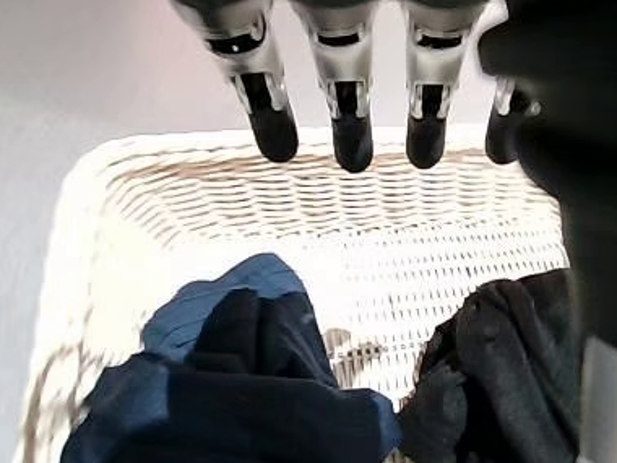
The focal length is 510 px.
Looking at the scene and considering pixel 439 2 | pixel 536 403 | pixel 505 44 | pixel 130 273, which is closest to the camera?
pixel 505 44

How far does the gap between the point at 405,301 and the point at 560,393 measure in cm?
12.7

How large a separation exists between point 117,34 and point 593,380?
543 millimetres

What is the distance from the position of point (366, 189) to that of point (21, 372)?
9.64 inches

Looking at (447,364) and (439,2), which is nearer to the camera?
(439,2)

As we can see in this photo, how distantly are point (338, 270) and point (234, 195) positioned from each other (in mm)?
82

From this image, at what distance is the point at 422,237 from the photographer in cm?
35.9

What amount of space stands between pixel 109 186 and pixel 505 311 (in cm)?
22.8

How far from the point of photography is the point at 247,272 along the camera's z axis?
0.846 feet

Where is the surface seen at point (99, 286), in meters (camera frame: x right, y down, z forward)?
(-0.110, 0.030, 0.282)

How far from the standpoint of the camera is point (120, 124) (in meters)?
0.455

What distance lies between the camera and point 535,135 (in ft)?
0.214

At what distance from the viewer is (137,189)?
0.320 meters

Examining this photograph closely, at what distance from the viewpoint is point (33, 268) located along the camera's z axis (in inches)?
14.73

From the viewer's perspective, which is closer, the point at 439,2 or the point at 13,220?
the point at 439,2

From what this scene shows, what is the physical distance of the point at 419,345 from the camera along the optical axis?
30.8 centimetres

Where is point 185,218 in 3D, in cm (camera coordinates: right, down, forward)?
(-7.8, -0.7, 34.4)

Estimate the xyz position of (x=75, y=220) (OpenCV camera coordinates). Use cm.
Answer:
(-12.1, -0.4, 28.5)

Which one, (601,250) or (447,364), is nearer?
(601,250)

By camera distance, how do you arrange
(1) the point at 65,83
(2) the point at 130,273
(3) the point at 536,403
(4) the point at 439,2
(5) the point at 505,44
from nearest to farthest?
1. (5) the point at 505,44
2. (4) the point at 439,2
3. (3) the point at 536,403
4. (2) the point at 130,273
5. (1) the point at 65,83

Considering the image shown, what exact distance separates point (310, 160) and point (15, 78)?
1.047 feet

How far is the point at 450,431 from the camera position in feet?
0.776

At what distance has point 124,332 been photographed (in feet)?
0.953
